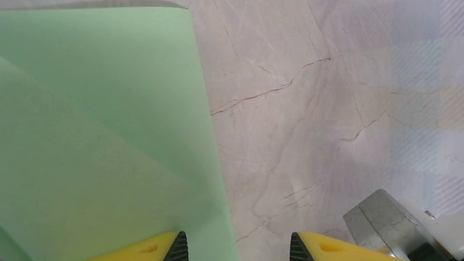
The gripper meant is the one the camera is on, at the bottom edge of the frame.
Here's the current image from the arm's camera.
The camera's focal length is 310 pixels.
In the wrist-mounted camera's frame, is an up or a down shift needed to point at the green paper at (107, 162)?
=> up
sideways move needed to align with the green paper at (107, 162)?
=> 1.4 inches left
